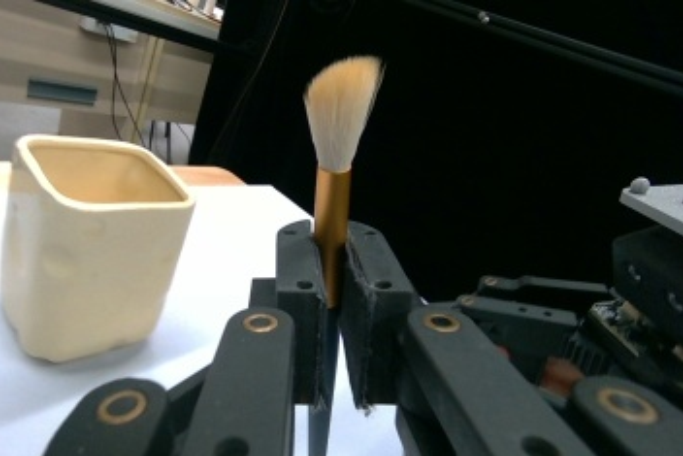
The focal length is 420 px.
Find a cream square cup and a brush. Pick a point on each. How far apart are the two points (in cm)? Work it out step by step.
Cream square cup: at (70, 307), depth: about 21.8 cm
Brush: at (350, 111), depth: about 8.6 cm
Difference in the image plane: about 14.0 cm
Depth difference = 21.8 - 8.6 = 13.2 cm
Total distance = sqrt(difference in the image plane^2 + depth difference^2) = sqrt(14.0^2 + 13.2^2) = 19.2 cm
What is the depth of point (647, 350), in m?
0.159
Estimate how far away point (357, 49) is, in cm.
131.3
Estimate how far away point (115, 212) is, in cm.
20.2
